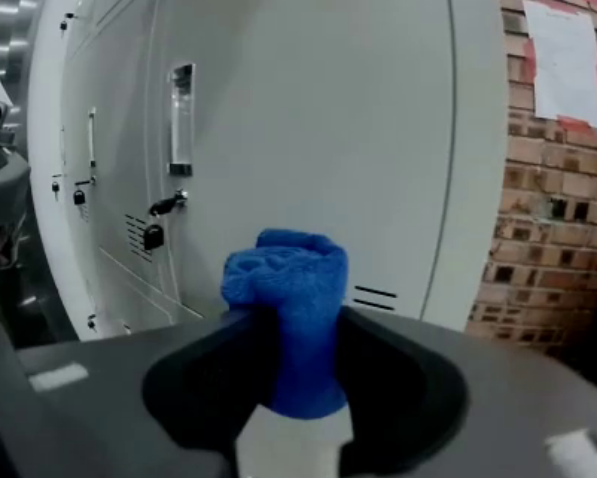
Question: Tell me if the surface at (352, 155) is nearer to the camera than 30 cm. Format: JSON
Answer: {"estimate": true}

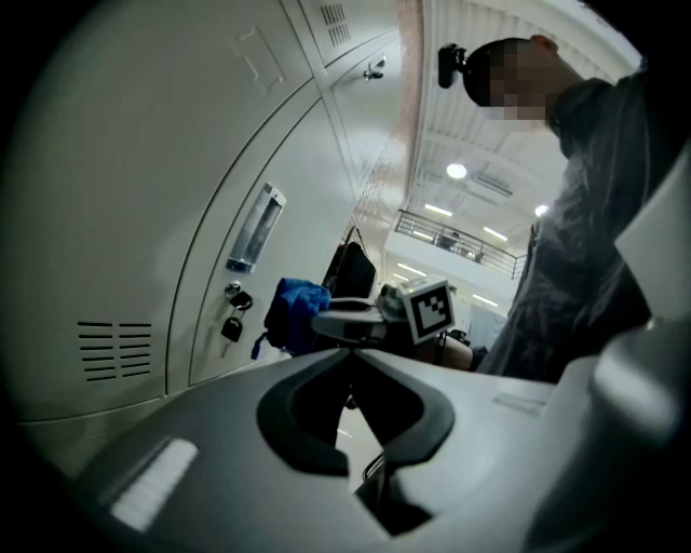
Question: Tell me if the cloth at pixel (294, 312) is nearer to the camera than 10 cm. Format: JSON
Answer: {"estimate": false}

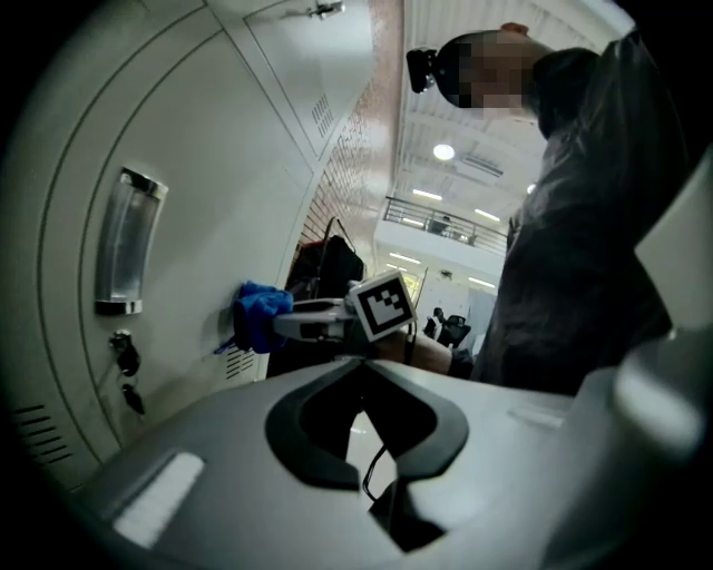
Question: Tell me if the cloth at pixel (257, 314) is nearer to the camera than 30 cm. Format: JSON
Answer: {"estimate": true}

